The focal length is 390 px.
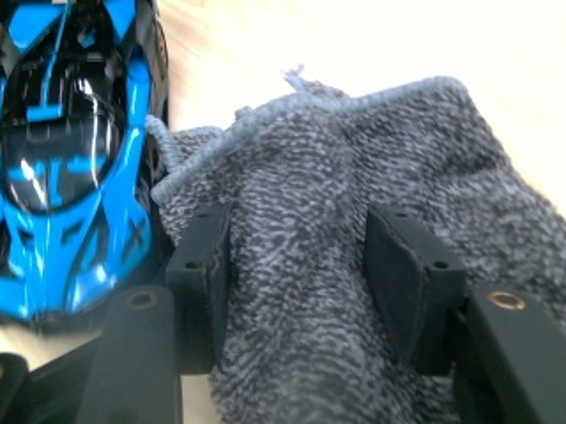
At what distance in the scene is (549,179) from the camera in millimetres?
152

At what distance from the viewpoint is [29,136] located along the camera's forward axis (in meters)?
0.12

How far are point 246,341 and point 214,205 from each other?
36 mm

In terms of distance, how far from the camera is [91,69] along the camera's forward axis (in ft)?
0.45

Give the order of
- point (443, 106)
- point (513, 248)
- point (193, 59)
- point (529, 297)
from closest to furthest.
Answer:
point (529, 297), point (513, 248), point (443, 106), point (193, 59)

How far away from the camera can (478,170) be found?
13.1 centimetres

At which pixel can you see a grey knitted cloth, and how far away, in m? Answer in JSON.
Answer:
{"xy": [349, 177], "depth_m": 0.118}

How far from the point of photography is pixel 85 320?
11.4cm

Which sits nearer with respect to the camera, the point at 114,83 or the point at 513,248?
the point at 513,248

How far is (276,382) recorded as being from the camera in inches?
3.31

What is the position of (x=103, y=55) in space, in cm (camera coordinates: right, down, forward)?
(-6.8, -5.9, 14.1)

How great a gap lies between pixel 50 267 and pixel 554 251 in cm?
14.0

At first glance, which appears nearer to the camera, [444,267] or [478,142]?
[444,267]

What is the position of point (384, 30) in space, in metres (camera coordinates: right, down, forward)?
(0.051, -0.091, 0.194)

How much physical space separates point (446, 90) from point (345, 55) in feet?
0.23

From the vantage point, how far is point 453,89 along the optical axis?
0.13 meters

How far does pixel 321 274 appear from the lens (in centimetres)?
9.8

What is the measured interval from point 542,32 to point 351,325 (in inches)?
7.51
